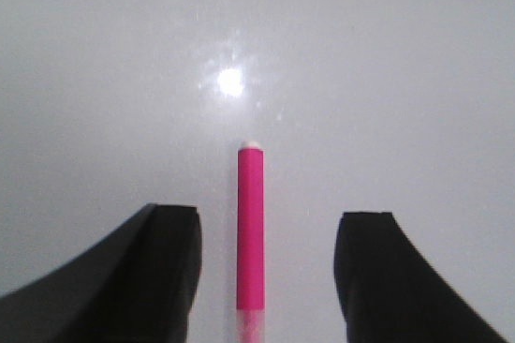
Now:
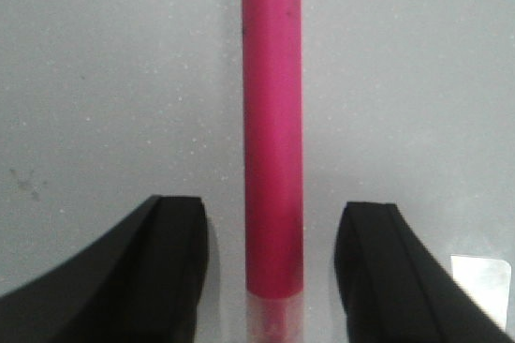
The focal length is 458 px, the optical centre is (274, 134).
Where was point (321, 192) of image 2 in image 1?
[271, 271]
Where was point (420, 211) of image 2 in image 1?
[317, 280]
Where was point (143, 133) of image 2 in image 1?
hidden
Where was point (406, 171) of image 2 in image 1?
[309, 260]
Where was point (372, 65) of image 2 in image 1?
[292, 213]
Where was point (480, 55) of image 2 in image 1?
[338, 209]
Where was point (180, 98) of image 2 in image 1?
[209, 228]
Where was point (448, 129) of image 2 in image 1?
[327, 241]
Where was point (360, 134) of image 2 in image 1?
[288, 244]
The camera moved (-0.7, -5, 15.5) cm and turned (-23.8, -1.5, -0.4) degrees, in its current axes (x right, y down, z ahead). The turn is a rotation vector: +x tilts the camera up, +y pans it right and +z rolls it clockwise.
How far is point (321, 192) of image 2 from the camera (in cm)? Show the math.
Same point in image 1: (271, 271)
Lens distortion: small
Without the rotation = (271, 271) rotated by (23.8, 1.5, 0.4) degrees = (283, 77)
Disparity in y = 77 - 192 = -115 px
Pixels from centre = 77 - 134 = -57 px
Depth = (focal length × move down - pixels from centre × move ahead) / disparity = (458 × (-5) - (-57) × 15.5) / (-115) = (-2290 - (-883.5)) / (-115) = -1406.5 / (-115) = 12.2 cm
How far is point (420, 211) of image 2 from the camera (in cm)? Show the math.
Same point in image 1: (317, 280)
Lens distortion: small
Without the rotation = (317, 280) rotated by (23.8, 1.5, 0.4) degrees = (327, 85)
Disparity in y = 85 - 211 = -126 px
Pixels from centre = 85 - 134 = -49 px
Depth = (focal length × move down - pixels from centre × move ahead) / disparity = (458 × (-5) - (-49) × 15.5) / (-126) = (-2290 - (-759.5)) / (-126) = -1530.5 / (-126) = 12.1 cm
